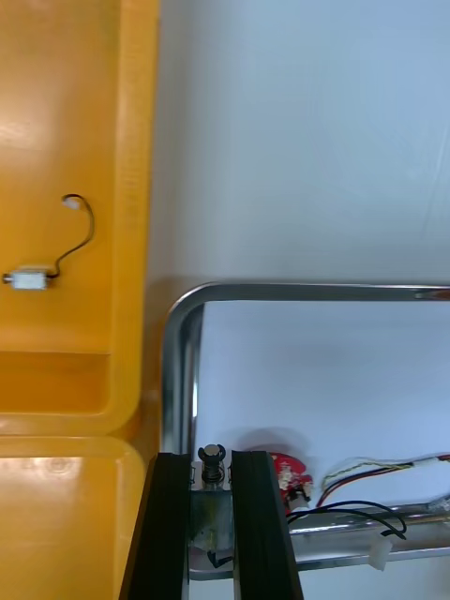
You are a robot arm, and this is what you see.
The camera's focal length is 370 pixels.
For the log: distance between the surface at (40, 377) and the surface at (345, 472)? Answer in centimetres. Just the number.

27.1

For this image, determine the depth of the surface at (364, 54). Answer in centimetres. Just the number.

23.5

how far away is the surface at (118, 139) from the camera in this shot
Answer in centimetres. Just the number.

17.1

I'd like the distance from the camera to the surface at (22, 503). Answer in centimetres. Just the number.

29.3

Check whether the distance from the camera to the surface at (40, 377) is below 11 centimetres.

Nope

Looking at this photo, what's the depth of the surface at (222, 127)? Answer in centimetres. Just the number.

23.7

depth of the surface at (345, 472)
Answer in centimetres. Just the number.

33.0

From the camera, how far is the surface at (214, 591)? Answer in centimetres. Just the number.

35.4

